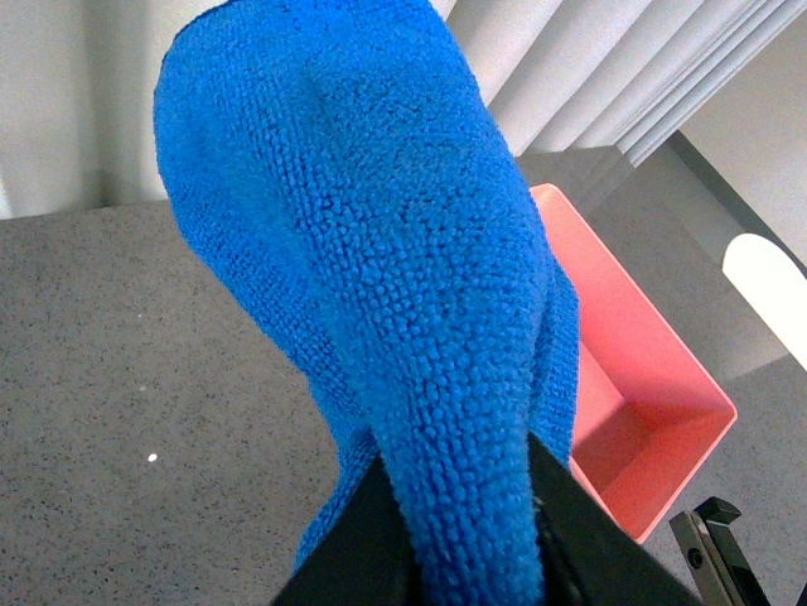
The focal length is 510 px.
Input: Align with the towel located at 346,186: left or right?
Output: Left.
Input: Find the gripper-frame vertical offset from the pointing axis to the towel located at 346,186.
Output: Up by 43 mm.
